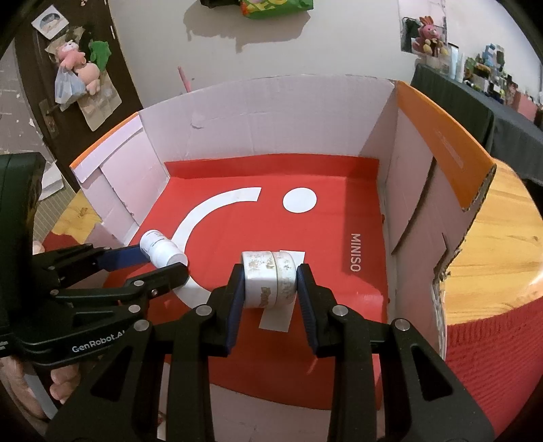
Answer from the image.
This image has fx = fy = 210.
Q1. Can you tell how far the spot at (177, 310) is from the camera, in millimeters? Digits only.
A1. 141

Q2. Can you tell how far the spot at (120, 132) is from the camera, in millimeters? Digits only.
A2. 175

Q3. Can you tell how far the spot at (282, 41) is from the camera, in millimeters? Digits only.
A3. 808

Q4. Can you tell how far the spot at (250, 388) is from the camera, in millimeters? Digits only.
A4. 95

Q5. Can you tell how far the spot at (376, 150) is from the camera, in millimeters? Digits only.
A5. 171

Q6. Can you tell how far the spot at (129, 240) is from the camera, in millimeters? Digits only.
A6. 204

